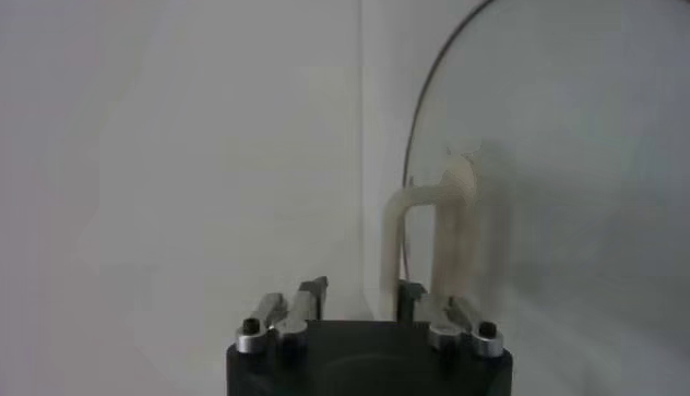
At what distance from the camera does the spot at (490, 105) appear?
approximately 20.9 cm
When you look at this picture and think about how far things are from the camera, which would you say is nearer, the spot at (349, 309) or the spot at (219, 18)?
the spot at (219, 18)
How far apart are the spot at (490, 105) and the spot at (219, 18) in real space, point to point?
approximately 37.4 cm
